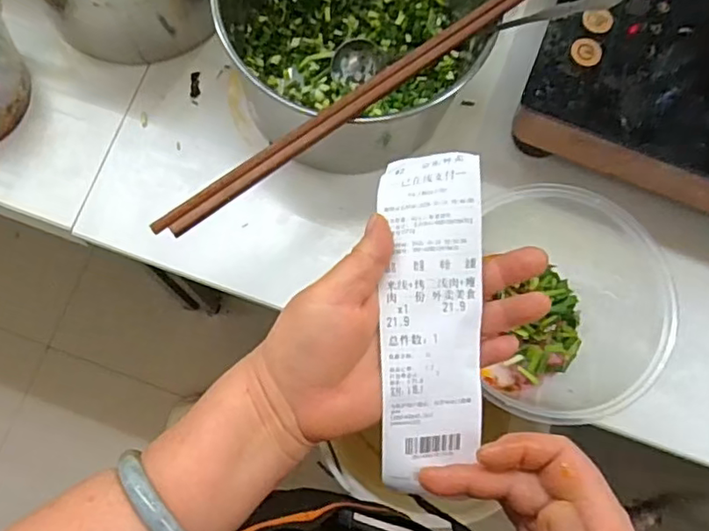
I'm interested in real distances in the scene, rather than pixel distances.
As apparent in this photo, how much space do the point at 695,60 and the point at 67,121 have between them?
0.551 m

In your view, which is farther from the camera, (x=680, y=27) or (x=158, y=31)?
(x=158, y=31)

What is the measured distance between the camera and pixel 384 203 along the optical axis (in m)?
0.322

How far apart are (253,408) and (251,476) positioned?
3.5cm

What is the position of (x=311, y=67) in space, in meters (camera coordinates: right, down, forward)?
(-0.043, -0.190, 0.562)

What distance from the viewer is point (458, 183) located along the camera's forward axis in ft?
1.027

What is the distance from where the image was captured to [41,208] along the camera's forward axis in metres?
0.518

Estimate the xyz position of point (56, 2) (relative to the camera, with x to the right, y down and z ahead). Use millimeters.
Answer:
(-271, -238, 518)

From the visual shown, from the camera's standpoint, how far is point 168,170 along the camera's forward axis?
21.11 inches

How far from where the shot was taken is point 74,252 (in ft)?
4.088

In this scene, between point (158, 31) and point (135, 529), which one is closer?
point (135, 529)

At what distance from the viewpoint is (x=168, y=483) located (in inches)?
10.79

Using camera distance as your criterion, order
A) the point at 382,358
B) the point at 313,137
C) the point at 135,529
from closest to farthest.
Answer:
the point at 135,529
the point at 382,358
the point at 313,137

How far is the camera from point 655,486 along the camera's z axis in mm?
962

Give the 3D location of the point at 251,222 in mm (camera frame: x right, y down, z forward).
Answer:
(-96, -40, 529)

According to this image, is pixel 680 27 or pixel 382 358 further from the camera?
pixel 680 27

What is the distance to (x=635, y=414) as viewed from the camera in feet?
1.682

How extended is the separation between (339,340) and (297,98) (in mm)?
331

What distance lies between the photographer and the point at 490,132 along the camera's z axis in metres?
0.568

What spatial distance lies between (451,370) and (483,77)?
35.7cm

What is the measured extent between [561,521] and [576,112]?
32.9 cm

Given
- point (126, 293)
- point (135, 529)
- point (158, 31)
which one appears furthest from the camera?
point (126, 293)
